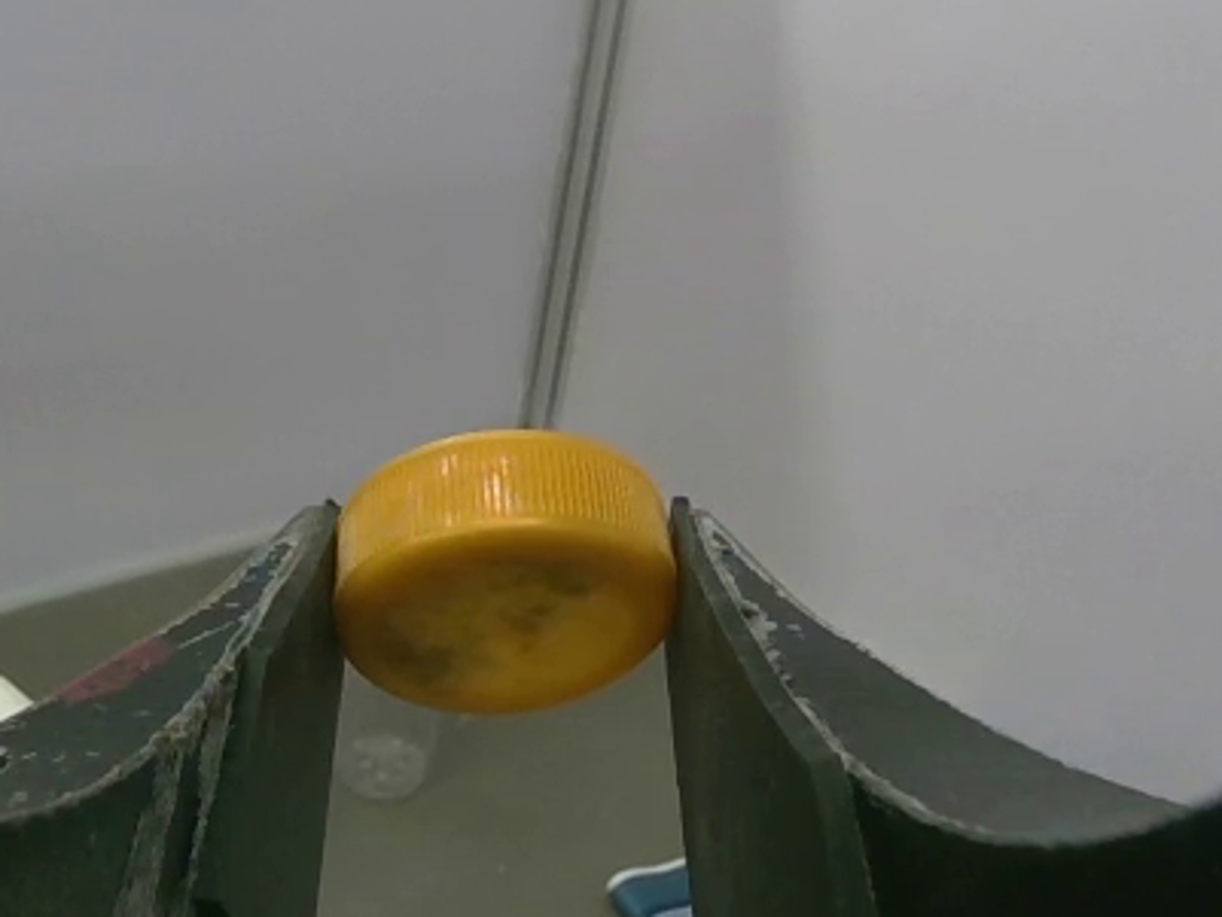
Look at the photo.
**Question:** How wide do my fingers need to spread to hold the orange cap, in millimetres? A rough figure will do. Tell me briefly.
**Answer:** 35 millimetres, roughly.

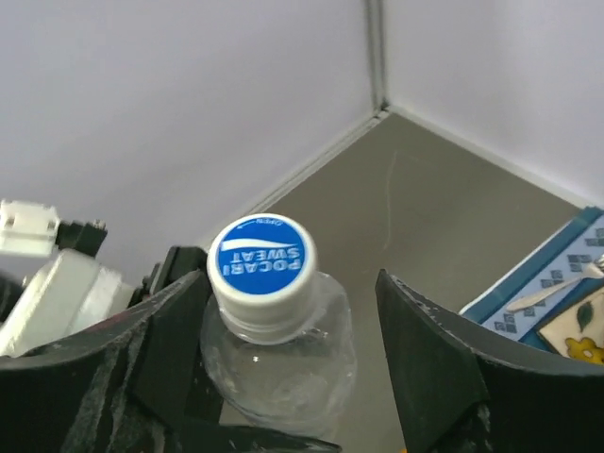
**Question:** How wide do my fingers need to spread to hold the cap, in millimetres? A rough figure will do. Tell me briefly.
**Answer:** 29 millimetres, roughly.

